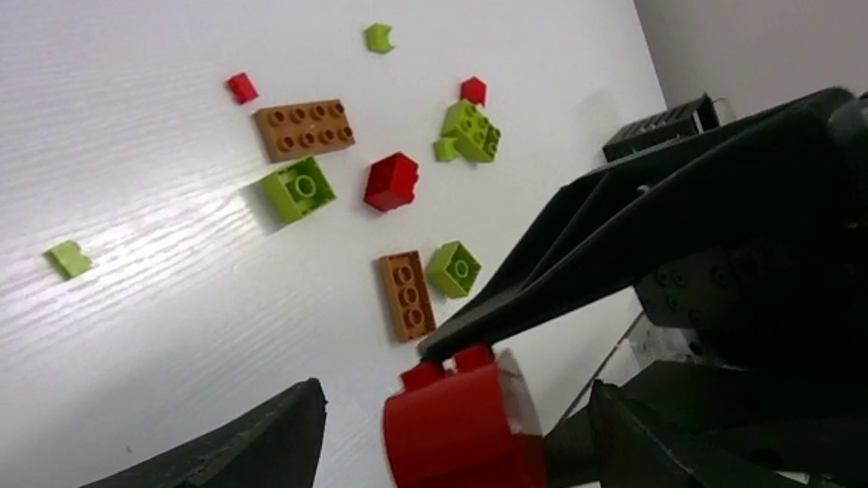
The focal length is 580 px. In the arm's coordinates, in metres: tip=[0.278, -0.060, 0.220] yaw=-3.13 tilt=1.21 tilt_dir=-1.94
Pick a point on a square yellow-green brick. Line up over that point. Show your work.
Square yellow-green brick: at (67, 257)
Spot straight below the gripper: (453, 396)
Error right in the image ≈ -0.056 m
Error up in the image ≈ 0.074 m
Image right, in the arm's axes = (cos(yaw), sin(yaw)) = (cos(-3.13), sin(-3.13)) = (-1.000, -0.012)
Image up, in the arm's axes = (-sin(yaw), cos(yaw)) = (0.012, -1.000)
Move = error right × image right + error up × image up = -0.056 × (-1.000, -0.012) + 0.074 × (0.012, -1.000) = (0.057, -0.073) m
Target = tip + move = (0.278, -0.060) + (0.057, -0.073) = (0.335, -0.133) m
Distance to move = √(0.057² + (-0.073)²) = 0.093 m
Already lined up (within 0.02 m)? 0.093 ≥ 0.02, so no
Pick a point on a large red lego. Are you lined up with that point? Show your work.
Large red lego: at (390, 186)
Spot straight below the gripper: (453, 396)
Error right in the image ≈ 0.118 m, after correcting for the viewing angle (in raw pixels, the point is left of the landing spot)
Error up in the image ≈ 0.156 m
Image right, in the arm's axes = (cos(yaw), sin(yaw)) = (cos(-3.13), sin(-3.13)) = (-1.000, -0.012)
Image up, in the arm's axes = (-sin(yaw), cos(yaw)) = (0.012, -1.000)
Move = error right × image right + error up × image up = 0.118 × (-1.000, -0.012) + 0.156 × (0.012, -1.000) = (-0.116, -0.157) m
Target = tip + move = (0.278, -0.060) + (-0.116, -0.157) = (0.162, -0.217) m
Distance to move = √((-0.116)² + (-0.157)²) = 0.195 m
Lined up (within 0.02 m)? 0.195 ≥ 0.02, so no
